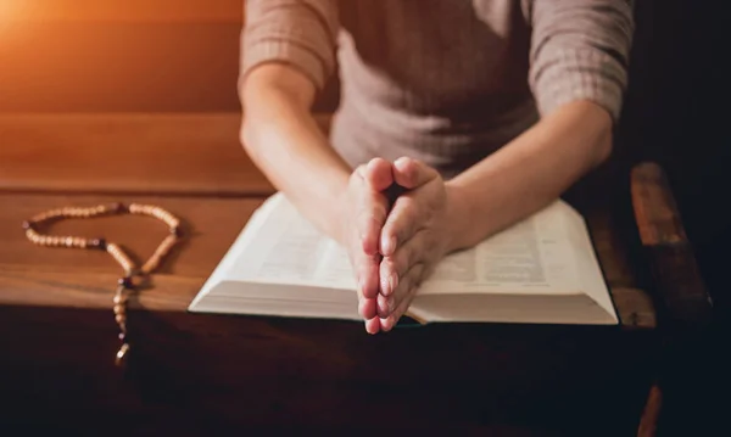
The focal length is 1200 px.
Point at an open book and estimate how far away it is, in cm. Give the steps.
Position in the image: (452, 292)
Opposite edges: (215, 270), (602, 278)
Size in pixels = √((602 − 215)² + (278 − 270)²) = 387 px
Physical size ≈ 30.0 cm
Distance = focal length × physical size / size in pixels = 1200 × 30.0 / 387 = 93.0 cm
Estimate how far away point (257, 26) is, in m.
1.128
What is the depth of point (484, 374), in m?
0.951
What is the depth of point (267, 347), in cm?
96.0
